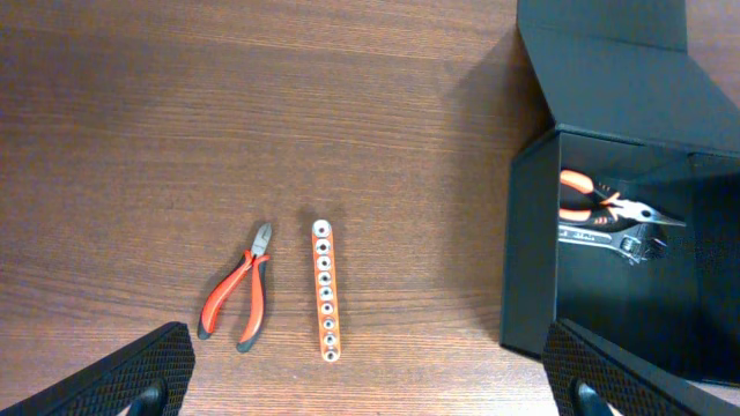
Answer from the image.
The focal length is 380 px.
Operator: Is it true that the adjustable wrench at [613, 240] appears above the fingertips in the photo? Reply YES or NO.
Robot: YES.
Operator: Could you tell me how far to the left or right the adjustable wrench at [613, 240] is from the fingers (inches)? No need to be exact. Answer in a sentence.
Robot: In the left-right direction, the adjustable wrench at [613, 240] is displaced from the claw by 9 in to the right.
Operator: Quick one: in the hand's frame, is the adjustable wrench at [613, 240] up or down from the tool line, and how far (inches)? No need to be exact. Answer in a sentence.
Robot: The up/down offset of the adjustable wrench at [613, 240] from the tool axis, in the gripper frame, is 5 in down.
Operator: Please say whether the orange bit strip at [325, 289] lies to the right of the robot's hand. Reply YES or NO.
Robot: NO
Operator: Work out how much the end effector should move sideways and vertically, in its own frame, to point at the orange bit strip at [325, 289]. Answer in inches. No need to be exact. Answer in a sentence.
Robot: The alignment correction needed for the orange bit strip at [325, 289] in the end effector's frame is 2 in to the left and 5 in down.
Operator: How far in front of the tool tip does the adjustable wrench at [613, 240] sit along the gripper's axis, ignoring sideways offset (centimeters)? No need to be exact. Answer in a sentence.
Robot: Moving straight along its axis, the tool tip reaches the level of the adjustable wrench at [613, 240] after 24 cm.
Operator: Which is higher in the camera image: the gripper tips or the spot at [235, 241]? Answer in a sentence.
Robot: In the camera image, the spot at [235, 241] appears higher than the gripper tips.
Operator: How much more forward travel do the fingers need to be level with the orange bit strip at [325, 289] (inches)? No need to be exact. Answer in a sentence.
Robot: In the gripper's forward direction, the gap from the tips to the orange bit strip at [325, 289] measures 7 in.
